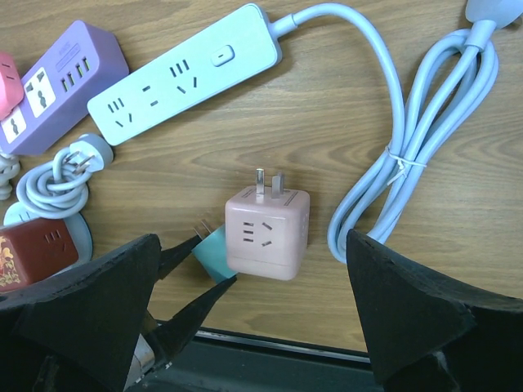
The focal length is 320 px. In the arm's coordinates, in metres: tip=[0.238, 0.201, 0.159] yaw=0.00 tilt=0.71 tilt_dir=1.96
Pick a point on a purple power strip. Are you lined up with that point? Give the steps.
Purple power strip: pixel (84, 63)
Going straight down, the gripper lands at: (301, 192)
Offset right in the image ≈ -0.179 m
Offset up in the image ≈ 0.105 m
Image right, in the arm's axes = (cos(yaw), sin(yaw)) = (cos(0.00), sin(0.00)) = (1.000, 0.000)
Image up, in the arm's axes = (-sin(yaw), cos(yaw)) = (0.000, 1.000)
Move = offset right * image right + offset up * image up = -0.179 * (1.000, 0.000) + 0.105 * (0.000, 1.000) = (-0.179, 0.105) m
New position = tip + move = (0.238, 0.201) + (-0.179, 0.105) = (0.059, 0.306) m
Distance to move = sqrt((-0.179)^2 + 0.105^2) = 0.208 m
Lined up (within 0.02 m)? 0.208 >= 0.02, so no
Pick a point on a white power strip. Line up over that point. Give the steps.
White power strip: pixel (237, 48)
Going straight down, the gripper lands at: (301, 192)
Offset right in the image ≈ -0.045 m
Offset up in the image ≈ 0.105 m
Image right, in the arm's axes = (cos(yaw), sin(yaw)) = (cos(0.00), sin(0.00)) = (1.000, 0.000)
Image up, in the arm's axes = (-sin(yaw), cos(yaw)) = (0.000, 1.000)
Move = offset right * image right + offset up * image up = -0.045 * (1.000, 0.000) + 0.105 * (0.000, 1.000) = (-0.045, 0.105) m
New position = tip + move = (0.238, 0.201) + (-0.045, 0.105) = (0.193, 0.306) m
Distance to move = sqrt((-0.045)^2 + 0.105^2) = 0.114 m
Lined up before moving (within 0.02 m)? 0.114 >= 0.02, so no
